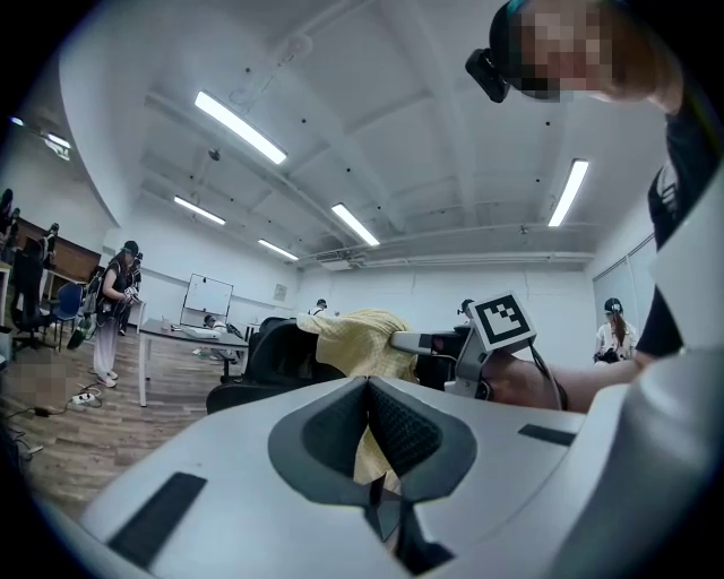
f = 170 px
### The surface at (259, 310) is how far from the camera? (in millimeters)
5238 mm

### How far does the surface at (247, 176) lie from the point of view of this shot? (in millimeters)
2756 mm

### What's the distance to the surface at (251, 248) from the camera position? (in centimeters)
492.4 cm

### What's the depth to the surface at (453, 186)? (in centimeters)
275.7 cm

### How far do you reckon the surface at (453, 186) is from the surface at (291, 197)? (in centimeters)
329.3 cm

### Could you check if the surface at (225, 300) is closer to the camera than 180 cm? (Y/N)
N

